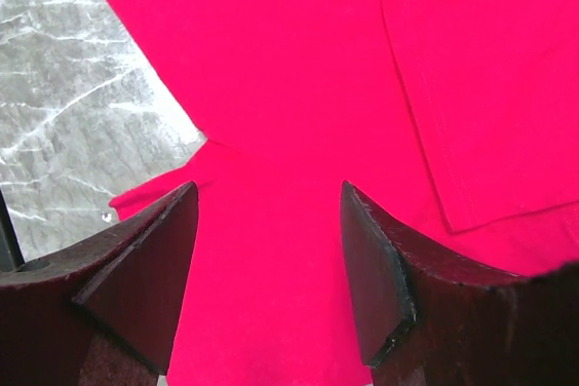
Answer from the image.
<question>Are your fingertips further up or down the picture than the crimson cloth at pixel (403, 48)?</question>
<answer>down</answer>
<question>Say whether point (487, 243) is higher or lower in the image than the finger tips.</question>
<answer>lower</answer>
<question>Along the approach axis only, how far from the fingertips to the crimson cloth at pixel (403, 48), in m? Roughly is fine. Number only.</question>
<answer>0.15</answer>
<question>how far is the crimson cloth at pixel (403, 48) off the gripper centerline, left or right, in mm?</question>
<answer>89 to the right</answer>
